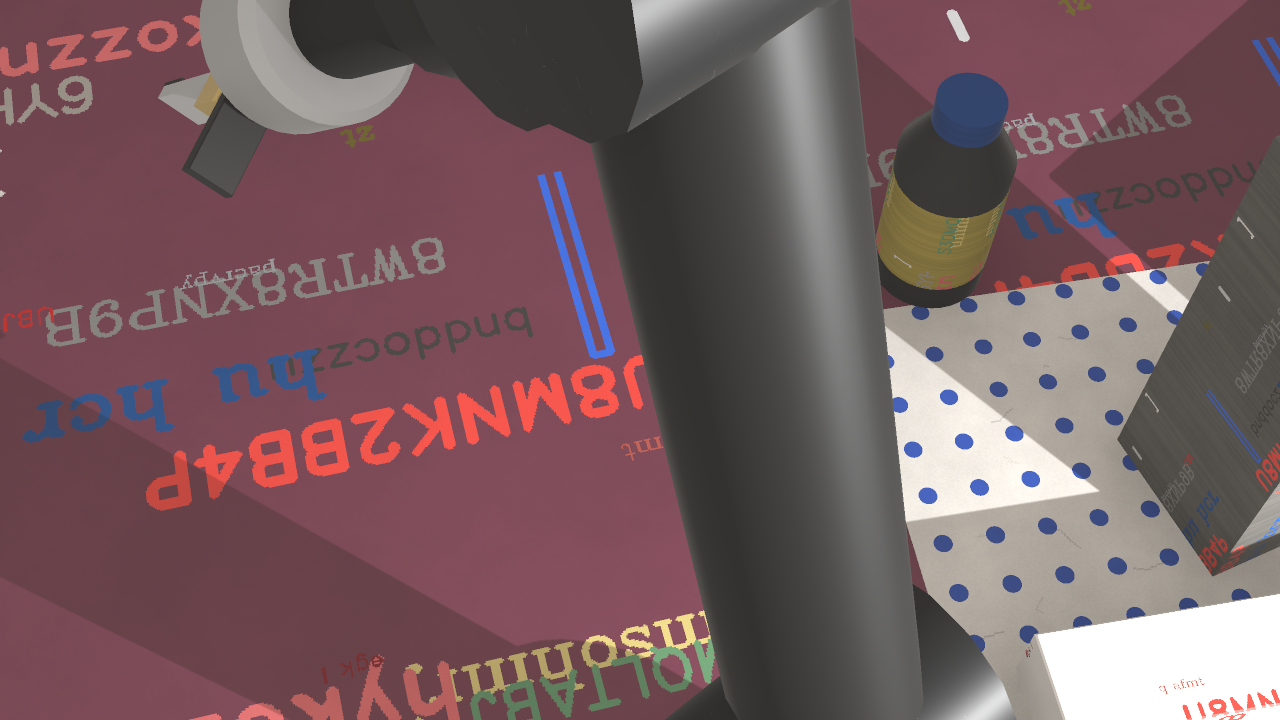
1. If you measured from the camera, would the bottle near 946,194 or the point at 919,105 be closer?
the bottle near 946,194
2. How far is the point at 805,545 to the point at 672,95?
roughly 14.5 cm
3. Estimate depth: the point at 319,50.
roughly 56.4 cm
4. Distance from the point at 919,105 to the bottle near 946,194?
roughly 14.7 cm
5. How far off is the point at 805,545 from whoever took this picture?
roughly 40.8 cm
